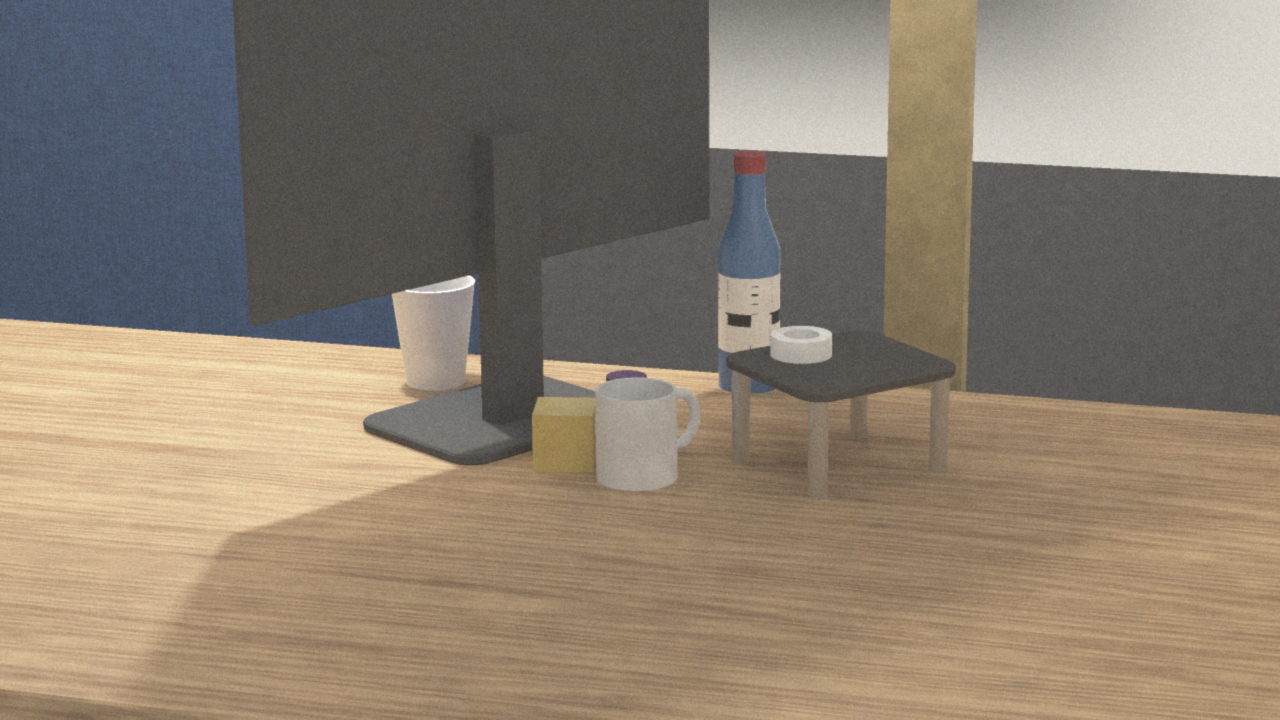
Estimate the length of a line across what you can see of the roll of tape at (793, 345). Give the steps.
Physical size: about 5.3 cm
Endpoints: (771, 345), (831, 345)
Apparent size = 831 - 771 = 60 px
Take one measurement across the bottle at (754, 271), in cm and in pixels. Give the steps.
Physical size: about 5.9 cm
Endpoints: (718, 271), (779, 271)
Apparent size = 779 - 718 = 61 px
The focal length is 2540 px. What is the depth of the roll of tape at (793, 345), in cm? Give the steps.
Depth = focal length * physical size / apparent size = 2540 * 5.3 / 60 = 224.4 cm
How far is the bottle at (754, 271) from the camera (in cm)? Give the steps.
Depth = focal length * physical size / apparent size = 2540 * 5.9 / 61 = 245.7 cm
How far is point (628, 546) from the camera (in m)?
2.067
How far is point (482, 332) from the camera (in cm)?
233.4
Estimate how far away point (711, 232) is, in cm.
609.2
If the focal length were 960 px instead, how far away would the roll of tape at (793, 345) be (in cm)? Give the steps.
Depth = focal length * physical size / apparent size = 960 * 5.3 / 60 = 84.8 cm
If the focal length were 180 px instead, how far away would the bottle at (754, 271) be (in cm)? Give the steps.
Depth = focal length * physical size / apparent size = 180 * 5.9 / 61 = 17.4 cm
